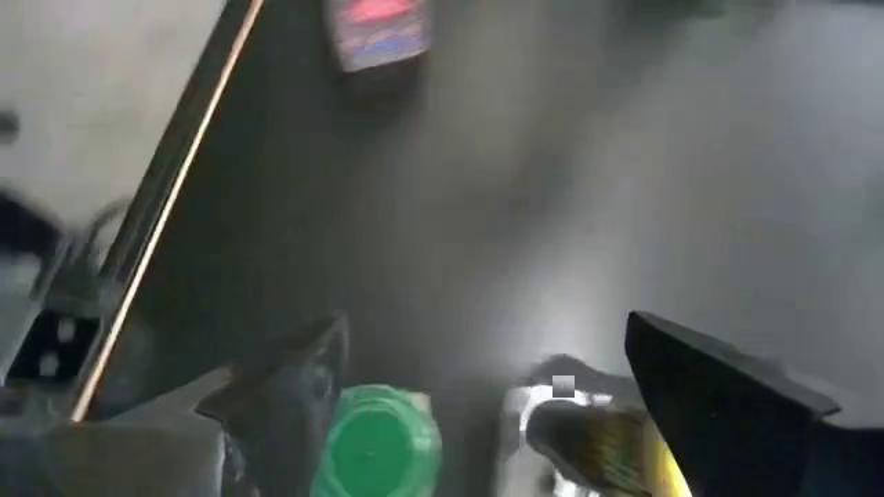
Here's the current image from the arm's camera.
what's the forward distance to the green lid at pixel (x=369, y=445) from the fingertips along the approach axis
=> 0.8 in.
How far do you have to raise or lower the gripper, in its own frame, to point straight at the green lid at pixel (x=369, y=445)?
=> 2.2 in down.
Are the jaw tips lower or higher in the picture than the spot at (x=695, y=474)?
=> Higher.
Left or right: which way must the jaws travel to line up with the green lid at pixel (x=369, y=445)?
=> Left.
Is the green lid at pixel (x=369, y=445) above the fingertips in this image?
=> No.
